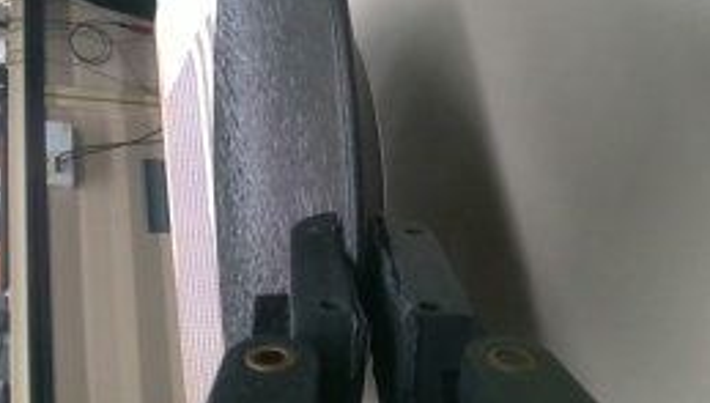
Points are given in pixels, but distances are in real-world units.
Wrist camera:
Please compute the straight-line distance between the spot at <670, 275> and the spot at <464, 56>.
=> 3.6 inches
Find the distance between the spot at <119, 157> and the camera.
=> 59.8 inches
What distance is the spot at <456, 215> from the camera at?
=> 7.7 inches
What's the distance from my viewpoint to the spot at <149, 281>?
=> 57.5 inches
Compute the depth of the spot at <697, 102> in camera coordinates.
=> 5.3 inches
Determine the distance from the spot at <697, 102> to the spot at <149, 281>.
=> 58.0 inches
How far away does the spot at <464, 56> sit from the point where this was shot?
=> 7.7 inches
